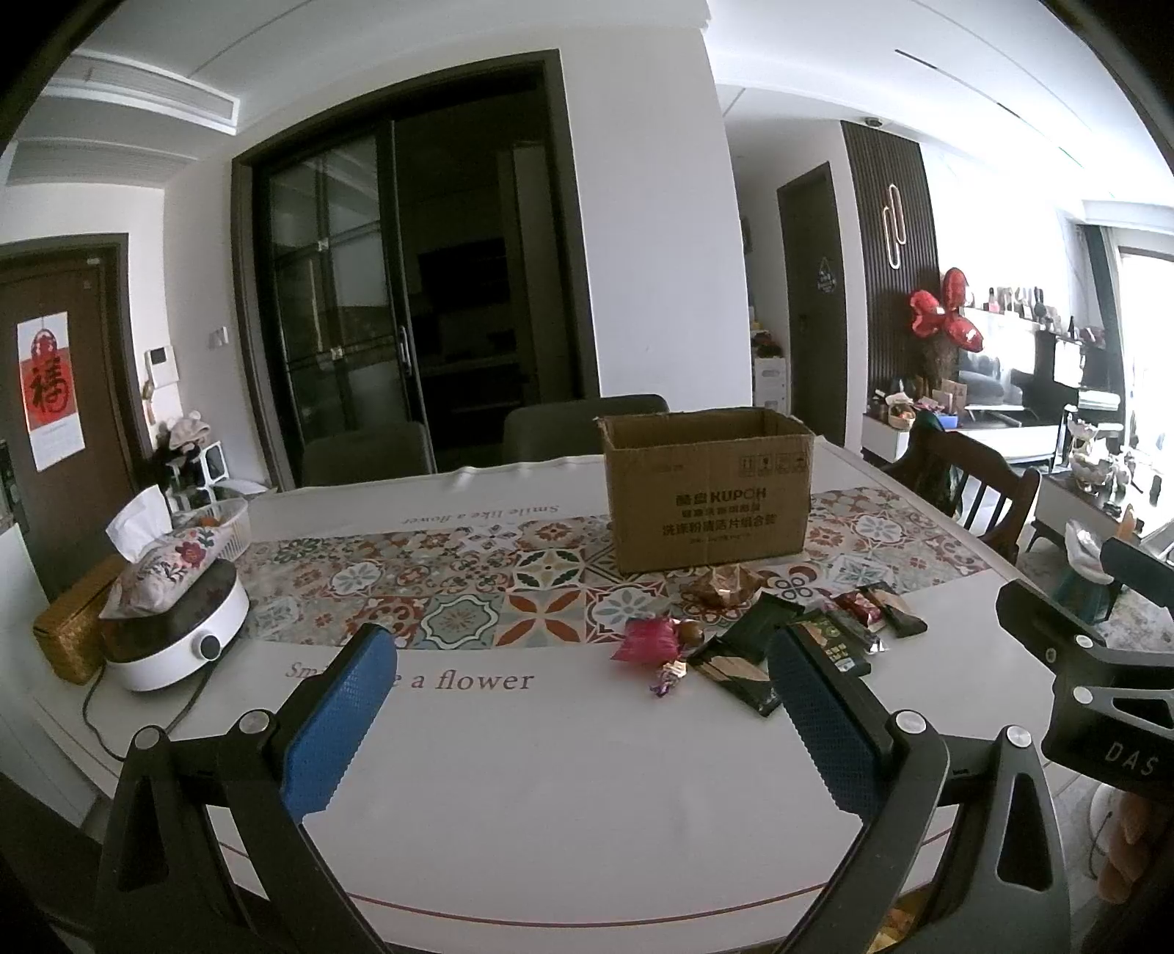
<question>For a 4 inches opening, is the red snack packet at (x=650, y=641) narrow enough?</question>
<answer>Yes</answer>
<question>i need the depth for the brown KUPOH cardboard box
Tell me briefly.</question>
<answer>Depth: 18.2 inches.</answer>
<question>Please tell me the depth of the red snack packet at (x=650, y=641) as seen from the camera. Tell me briefly.</question>
<answer>Depth: 14.5 inches.</answer>
